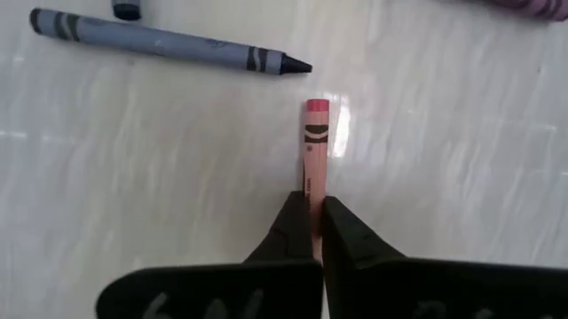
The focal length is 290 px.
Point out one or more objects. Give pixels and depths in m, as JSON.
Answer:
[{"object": "grey-blue crayon", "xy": [169, 42], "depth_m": 0.083}, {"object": "single pink crayon", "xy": [317, 143], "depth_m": 0.095}]

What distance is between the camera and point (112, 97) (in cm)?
8.3

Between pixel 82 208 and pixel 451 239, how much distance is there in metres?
0.13

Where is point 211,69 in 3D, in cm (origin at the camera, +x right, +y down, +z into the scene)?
(-2.4, -2.9, 9.0)

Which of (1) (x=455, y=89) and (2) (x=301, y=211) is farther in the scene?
(1) (x=455, y=89)

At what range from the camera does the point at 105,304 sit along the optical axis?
0.118 ft

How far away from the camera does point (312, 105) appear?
9.5 cm

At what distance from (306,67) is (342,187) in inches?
1.65

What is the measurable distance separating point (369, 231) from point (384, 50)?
0.07 meters

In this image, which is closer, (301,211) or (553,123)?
(301,211)

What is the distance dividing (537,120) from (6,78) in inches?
7.34

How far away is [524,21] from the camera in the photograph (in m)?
0.11

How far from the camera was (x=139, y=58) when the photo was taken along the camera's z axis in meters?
0.09

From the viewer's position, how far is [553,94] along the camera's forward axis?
0.12 meters

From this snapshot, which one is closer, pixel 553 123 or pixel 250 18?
pixel 250 18

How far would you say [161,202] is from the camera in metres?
0.09

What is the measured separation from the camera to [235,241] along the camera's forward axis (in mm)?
91

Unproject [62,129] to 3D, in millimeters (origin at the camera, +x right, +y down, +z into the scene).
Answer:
(-64, -9, 81)
